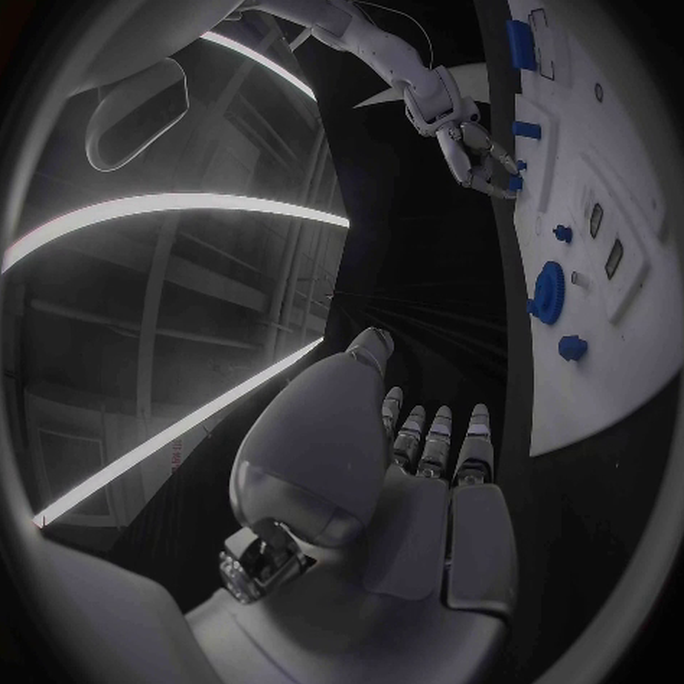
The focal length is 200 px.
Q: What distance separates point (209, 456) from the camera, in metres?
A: approximately 0.74 m
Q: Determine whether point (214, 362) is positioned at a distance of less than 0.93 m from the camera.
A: no
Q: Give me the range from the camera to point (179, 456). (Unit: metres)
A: approximately 1.63 m
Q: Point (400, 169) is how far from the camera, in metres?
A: approximately 1.17 m
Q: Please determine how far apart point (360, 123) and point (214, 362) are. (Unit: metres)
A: approximately 2.60 m
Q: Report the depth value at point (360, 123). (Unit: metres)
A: approximately 1.06 m
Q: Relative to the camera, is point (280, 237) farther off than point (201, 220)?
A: yes
